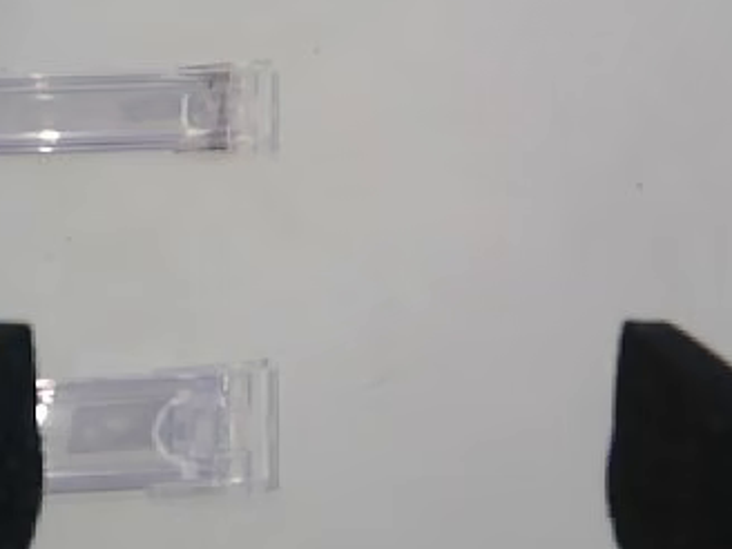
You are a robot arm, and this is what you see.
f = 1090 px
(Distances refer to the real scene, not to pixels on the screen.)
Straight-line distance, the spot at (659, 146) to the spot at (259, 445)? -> 182 mm
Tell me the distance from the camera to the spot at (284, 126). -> 399 mm
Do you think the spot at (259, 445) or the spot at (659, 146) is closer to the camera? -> the spot at (259, 445)
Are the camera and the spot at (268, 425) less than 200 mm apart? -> no
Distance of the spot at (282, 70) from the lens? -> 413 mm
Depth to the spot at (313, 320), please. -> 358 mm
